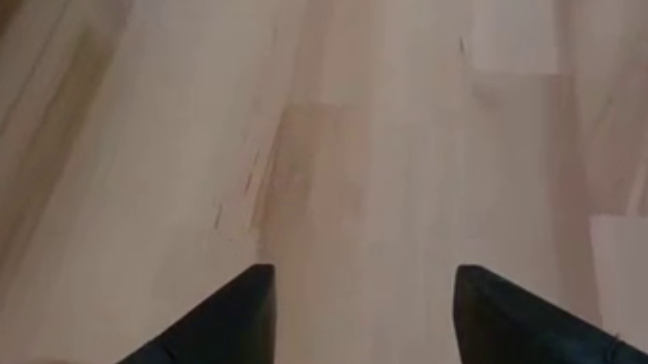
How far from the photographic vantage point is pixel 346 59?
32.7cm

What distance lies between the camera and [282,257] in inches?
10.54

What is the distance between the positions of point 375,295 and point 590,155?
4.50 inches

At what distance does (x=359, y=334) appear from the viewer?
0.24m

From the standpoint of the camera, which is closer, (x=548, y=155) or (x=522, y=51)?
(x=548, y=155)

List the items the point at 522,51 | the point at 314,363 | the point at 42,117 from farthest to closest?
the point at 42,117 → the point at 522,51 → the point at 314,363

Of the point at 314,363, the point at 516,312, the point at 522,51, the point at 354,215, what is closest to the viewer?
the point at 516,312

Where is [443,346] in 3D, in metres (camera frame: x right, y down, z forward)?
(0.046, 0.064, 0.235)

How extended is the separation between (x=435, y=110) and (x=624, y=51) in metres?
0.10

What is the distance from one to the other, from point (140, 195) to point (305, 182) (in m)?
0.08

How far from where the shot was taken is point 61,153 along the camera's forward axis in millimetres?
323

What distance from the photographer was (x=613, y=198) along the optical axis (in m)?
0.26

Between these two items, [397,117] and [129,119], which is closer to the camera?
[397,117]

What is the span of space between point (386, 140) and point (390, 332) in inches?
3.73

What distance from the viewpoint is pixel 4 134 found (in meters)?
0.34

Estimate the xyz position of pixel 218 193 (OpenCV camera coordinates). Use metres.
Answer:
(-0.050, 0.005, 0.292)

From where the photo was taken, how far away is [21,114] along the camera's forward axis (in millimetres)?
345

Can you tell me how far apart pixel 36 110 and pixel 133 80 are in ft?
0.19

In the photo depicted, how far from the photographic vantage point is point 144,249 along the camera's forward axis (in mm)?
281

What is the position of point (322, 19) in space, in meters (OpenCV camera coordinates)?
(-0.001, -0.092, 0.348)

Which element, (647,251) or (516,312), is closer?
(516,312)

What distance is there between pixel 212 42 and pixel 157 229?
12.3 cm

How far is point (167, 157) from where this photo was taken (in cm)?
30.9
